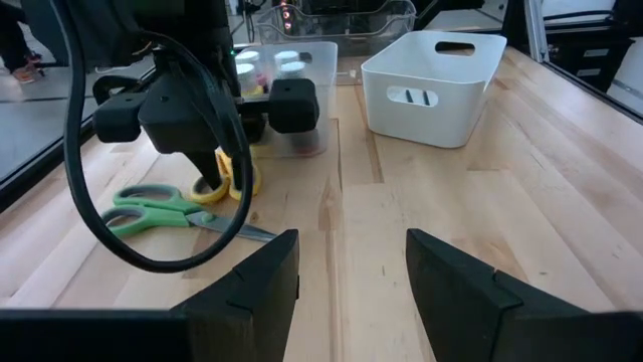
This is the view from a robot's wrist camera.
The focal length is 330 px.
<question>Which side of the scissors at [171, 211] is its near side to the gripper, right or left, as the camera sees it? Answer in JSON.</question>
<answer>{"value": "right"}</answer>
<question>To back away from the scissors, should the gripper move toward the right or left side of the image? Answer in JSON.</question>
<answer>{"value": "right"}</answer>
